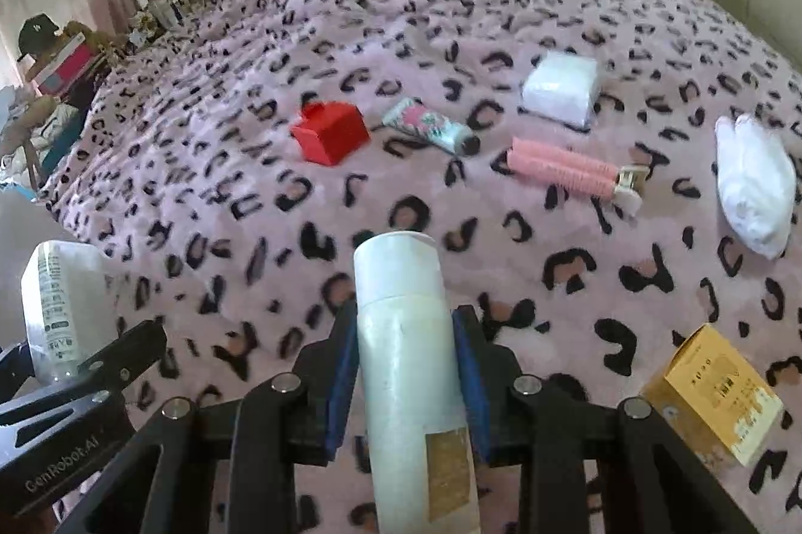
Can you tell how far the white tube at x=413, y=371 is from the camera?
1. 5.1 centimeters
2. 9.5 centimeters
2
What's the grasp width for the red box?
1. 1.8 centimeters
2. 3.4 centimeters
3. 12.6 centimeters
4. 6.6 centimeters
4
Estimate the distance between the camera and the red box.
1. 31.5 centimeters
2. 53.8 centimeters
1
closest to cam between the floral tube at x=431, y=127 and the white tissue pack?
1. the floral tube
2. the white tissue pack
2
